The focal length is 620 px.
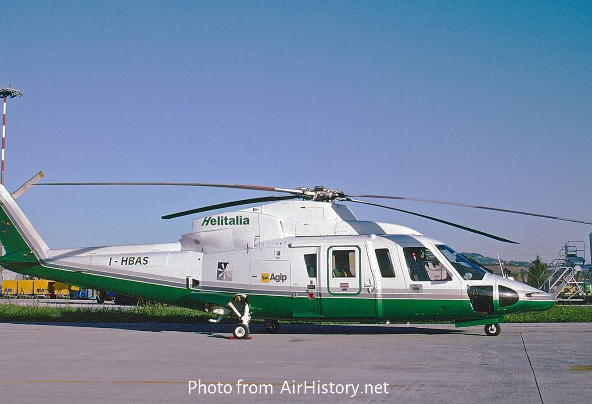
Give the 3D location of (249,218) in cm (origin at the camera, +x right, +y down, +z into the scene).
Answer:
(-131, 46, 1753)

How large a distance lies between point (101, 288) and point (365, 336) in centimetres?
814

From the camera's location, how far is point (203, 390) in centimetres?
820

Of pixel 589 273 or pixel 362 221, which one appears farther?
pixel 589 273

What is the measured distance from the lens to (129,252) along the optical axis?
18.6m

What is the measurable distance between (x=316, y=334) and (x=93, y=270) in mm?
6932

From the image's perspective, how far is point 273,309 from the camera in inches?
675

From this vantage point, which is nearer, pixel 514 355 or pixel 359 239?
pixel 514 355

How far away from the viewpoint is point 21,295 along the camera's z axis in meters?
67.9

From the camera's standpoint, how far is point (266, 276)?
56.1 ft

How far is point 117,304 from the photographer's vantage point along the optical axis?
46.7 meters

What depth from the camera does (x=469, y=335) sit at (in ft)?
53.2

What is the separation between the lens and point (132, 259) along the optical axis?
60.5 ft

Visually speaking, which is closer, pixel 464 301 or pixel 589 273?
pixel 464 301

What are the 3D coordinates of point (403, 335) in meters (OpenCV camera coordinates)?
(2.85, 3.55, 16.53)

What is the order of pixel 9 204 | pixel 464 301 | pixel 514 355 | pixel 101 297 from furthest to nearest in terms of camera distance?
pixel 101 297, pixel 9 204, pixel 464 301, pixel 514 355

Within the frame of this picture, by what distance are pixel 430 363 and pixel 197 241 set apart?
9119 mm

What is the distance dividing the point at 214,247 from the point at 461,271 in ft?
22.5

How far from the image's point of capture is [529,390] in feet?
26.3

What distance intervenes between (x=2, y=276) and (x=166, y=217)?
2659 inches

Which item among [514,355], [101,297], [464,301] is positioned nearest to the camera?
[514,355]

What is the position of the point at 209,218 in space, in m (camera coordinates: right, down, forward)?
(-2.51, 0.48, 17.98)

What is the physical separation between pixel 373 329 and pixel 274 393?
1135cm
